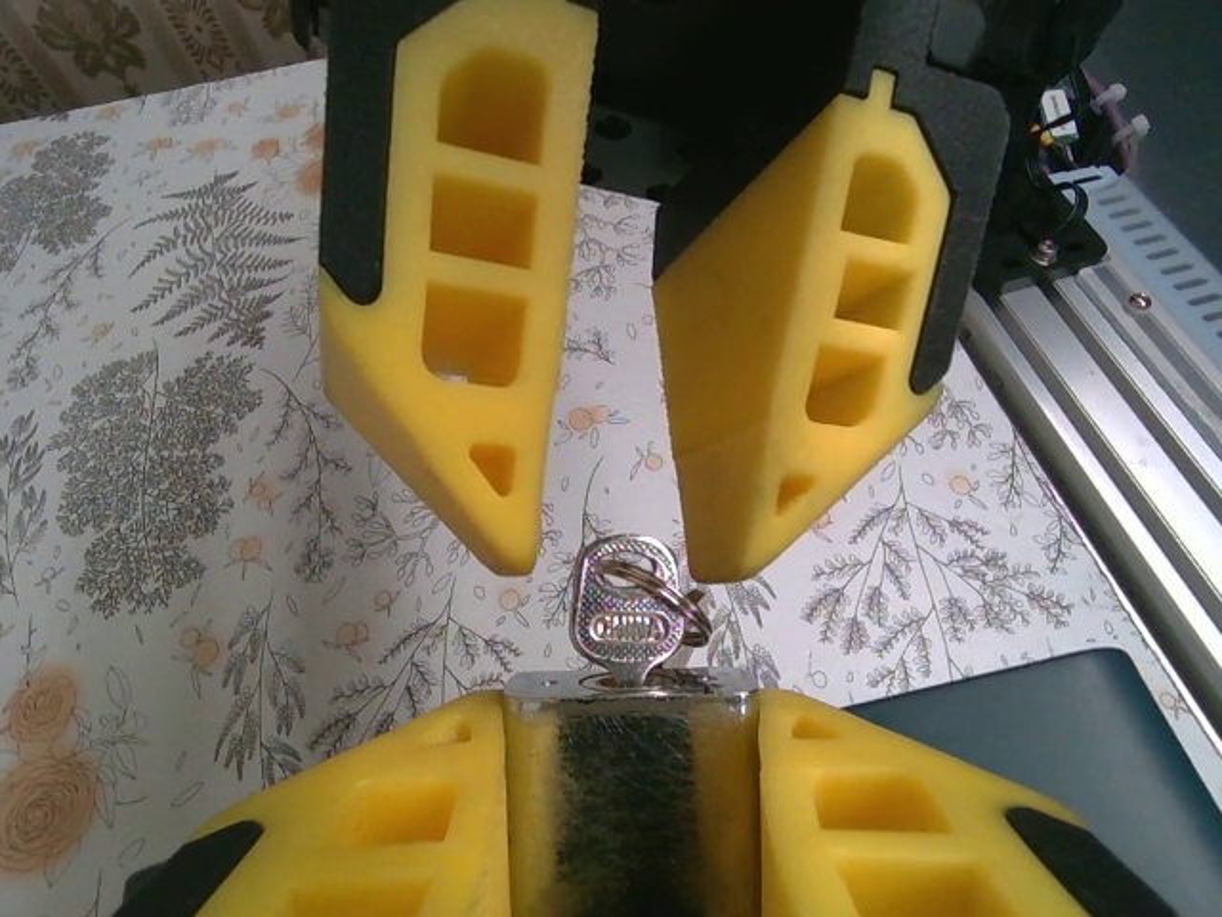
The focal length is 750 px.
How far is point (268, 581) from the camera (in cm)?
32.5
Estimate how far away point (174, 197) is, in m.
0.465
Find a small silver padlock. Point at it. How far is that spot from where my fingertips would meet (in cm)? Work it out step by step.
Where the fingertips would meet: at (631, 732), depth ≈ 9.4 cm
Small silver padlock: at (634, 755), depth ≈ 8.1 cm
Forward = object depth − fingertip depth = 8.1 − 9.4 = -1.3 cm
Right of the fingertips ≈ 0.0 cm
Down from the fingertips ≈ -0.2 cm
Straight-line distance = √(forward² + right² + down²) = √((-1.3)² + 0.0² + (-0.2)²) = 1.3 cm
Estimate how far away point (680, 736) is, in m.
0.081
